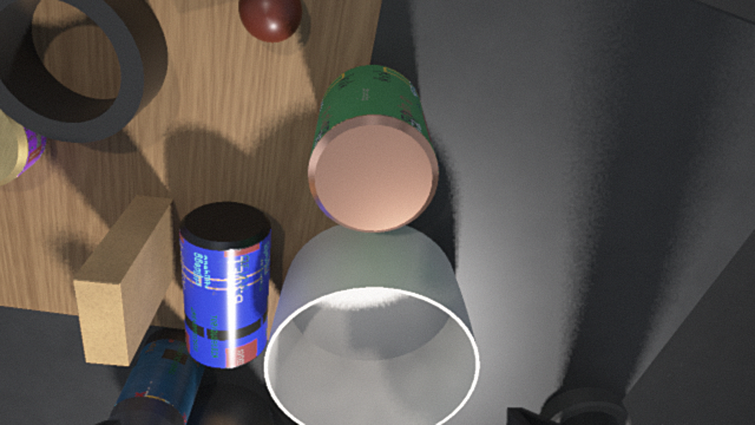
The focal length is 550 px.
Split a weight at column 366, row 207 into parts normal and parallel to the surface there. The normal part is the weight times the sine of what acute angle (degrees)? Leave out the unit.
90

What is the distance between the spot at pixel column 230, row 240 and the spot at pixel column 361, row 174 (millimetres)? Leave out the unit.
131

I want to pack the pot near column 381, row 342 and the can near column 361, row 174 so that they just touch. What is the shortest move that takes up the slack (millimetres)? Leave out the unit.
50

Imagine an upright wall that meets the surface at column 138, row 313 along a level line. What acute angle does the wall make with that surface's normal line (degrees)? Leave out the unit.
90

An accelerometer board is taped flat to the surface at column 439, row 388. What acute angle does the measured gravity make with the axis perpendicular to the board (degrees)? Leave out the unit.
89

